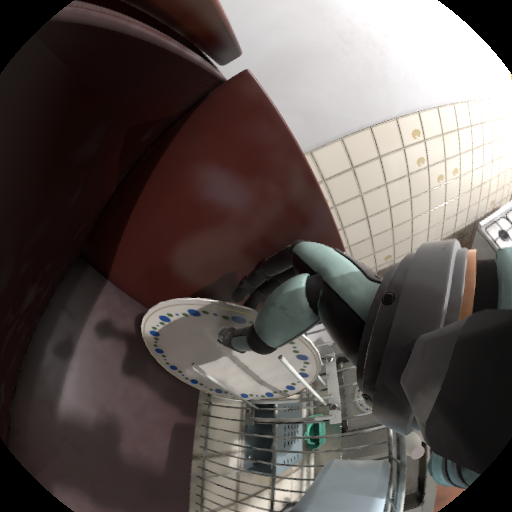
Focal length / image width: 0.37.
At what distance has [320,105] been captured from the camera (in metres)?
0.546

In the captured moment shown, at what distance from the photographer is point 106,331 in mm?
184

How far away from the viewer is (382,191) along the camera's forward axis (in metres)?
0.767

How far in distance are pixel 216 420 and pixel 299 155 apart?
1.413 ft

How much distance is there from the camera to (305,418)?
169 millimetres

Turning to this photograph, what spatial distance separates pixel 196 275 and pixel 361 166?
2.802ft

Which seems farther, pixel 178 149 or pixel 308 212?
pixel 308 212

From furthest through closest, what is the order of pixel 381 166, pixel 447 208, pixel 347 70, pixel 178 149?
pixel 447 208
pixel 381 166
pixel 347 70
pixel 178 149

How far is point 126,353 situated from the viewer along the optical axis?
0.196 metres

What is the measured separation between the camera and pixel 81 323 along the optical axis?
156 millimetres

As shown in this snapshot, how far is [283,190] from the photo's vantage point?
12.5 cm

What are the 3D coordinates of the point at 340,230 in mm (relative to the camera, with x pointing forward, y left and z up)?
(956, -461, 139)

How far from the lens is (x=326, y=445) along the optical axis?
44.6 centimetres

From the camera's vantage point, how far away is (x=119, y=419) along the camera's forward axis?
132 mm

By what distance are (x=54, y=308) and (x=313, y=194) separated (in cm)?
30.4

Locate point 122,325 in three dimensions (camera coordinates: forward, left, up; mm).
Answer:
(210, 190, -99)

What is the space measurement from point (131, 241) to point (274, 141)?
0.525 ft

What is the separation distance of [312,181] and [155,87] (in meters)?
0.108

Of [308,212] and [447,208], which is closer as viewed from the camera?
[308,212]

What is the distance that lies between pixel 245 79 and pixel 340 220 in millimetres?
955

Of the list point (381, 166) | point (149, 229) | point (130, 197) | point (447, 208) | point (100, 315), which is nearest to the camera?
point (130, 197)

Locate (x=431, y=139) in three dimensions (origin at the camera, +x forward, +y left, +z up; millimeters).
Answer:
(513, -868, 576)

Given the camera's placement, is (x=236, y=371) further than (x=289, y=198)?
Yes
